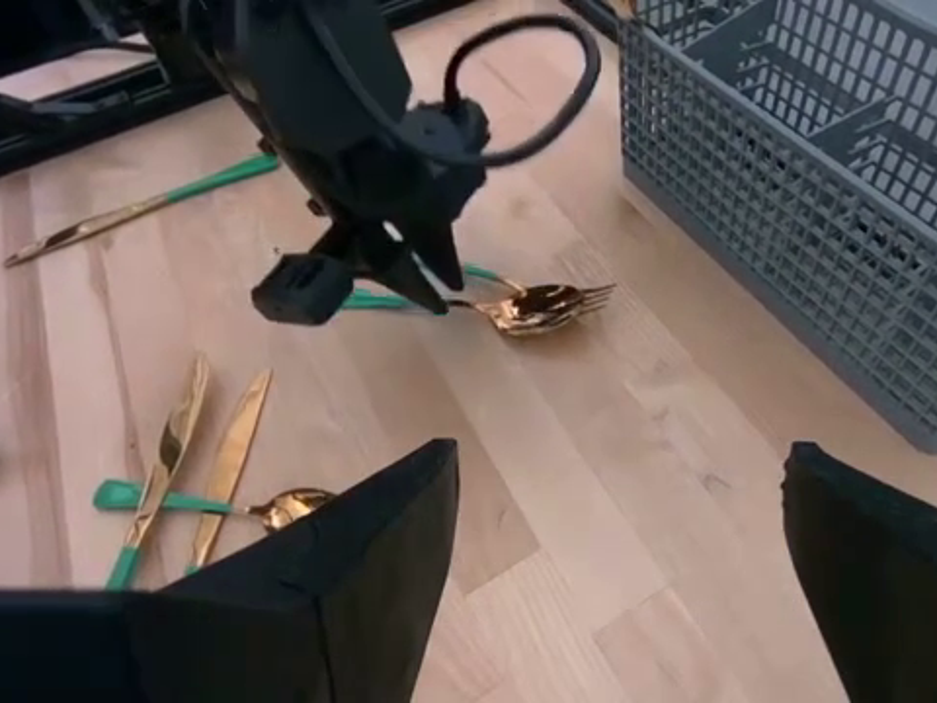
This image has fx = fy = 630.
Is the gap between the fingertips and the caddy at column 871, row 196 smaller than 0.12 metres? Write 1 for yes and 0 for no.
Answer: 0
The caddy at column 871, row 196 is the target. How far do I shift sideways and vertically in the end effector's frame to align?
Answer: right by 0.128 metres and up by 0.024 metres
